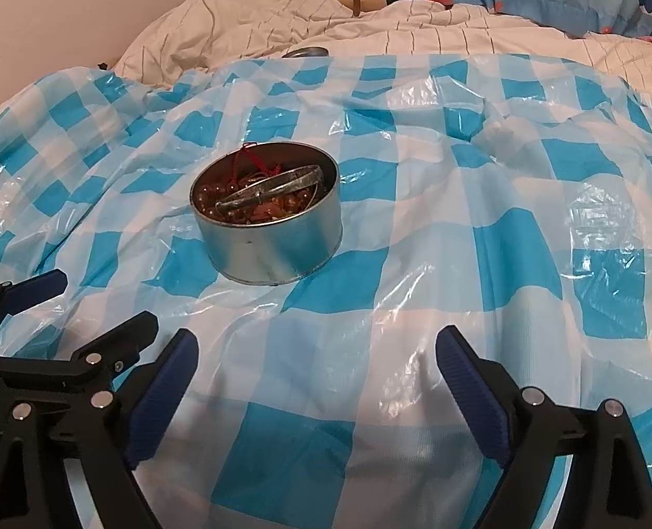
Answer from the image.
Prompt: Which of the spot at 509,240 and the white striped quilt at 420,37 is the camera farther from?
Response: the white striped quilt at 420,37

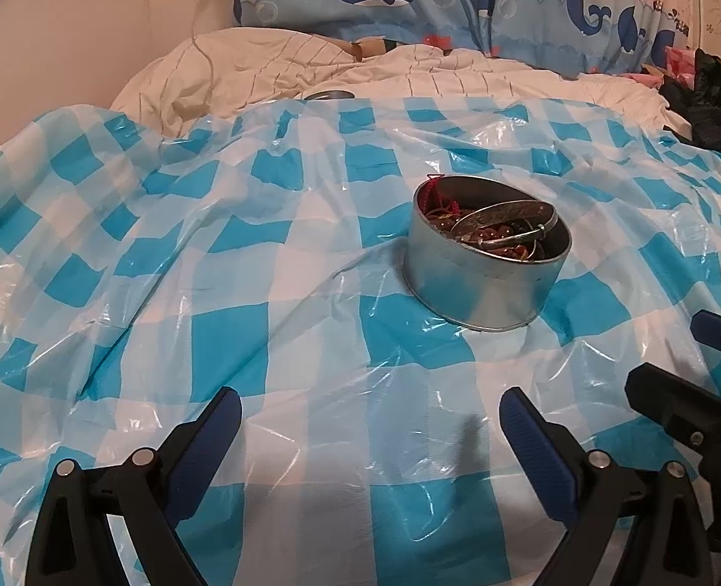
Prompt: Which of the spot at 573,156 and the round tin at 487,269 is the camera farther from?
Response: the spot at 573,156

